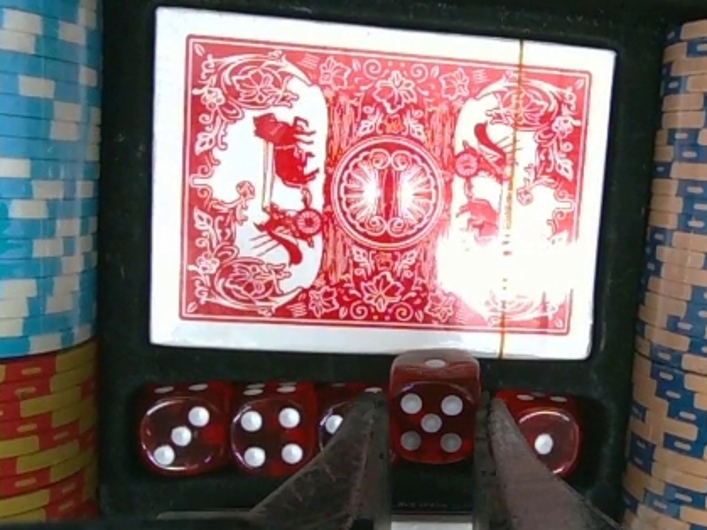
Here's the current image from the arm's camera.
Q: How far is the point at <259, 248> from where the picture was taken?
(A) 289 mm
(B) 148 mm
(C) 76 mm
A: (B)
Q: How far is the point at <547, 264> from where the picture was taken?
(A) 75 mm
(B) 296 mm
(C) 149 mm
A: (C)
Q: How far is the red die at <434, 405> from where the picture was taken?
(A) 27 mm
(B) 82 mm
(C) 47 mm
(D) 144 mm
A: (D)
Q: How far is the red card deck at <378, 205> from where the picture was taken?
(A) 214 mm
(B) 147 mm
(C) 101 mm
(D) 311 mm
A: (B)
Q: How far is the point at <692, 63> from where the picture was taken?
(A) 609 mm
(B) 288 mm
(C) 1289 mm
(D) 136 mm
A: (D)
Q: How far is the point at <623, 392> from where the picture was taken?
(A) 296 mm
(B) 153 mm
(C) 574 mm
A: (B)
